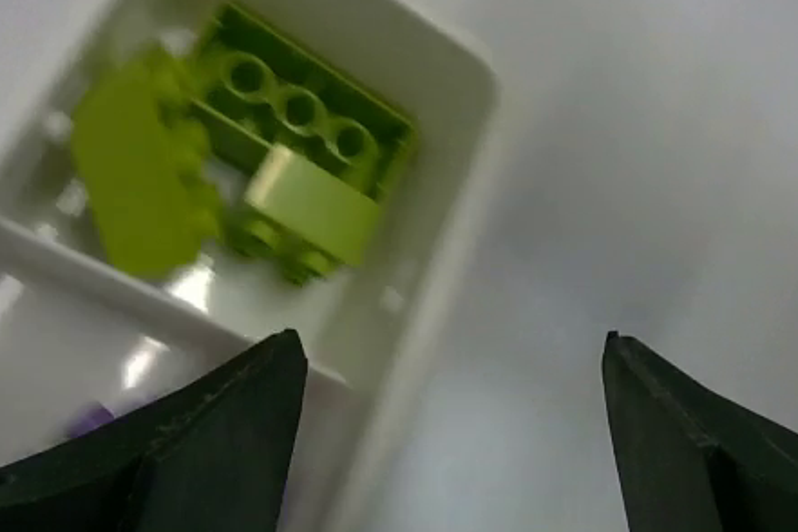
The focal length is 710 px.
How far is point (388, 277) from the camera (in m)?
0.19
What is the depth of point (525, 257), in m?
0.26
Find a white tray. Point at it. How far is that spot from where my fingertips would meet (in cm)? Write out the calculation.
Where the fingertips would meet: at (450, 353), depth ≈ 14.9 cm
White tray: at (24, 332), depth ≈ 17.2 cm
Forward = object depth - fingertip depth = 17.2 - 14.9 = 2.3 cm
Right of the fingertips ≈ -10.5 cm
Down from the fingertips ≈ -0.2 cm
Distance = sqrt(forward^2 + right^2 + down^2) = sqrt(2.3^2 + (-10.5)^2 + (-0.2)^2) = 10.8 cm
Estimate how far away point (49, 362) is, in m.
0.17
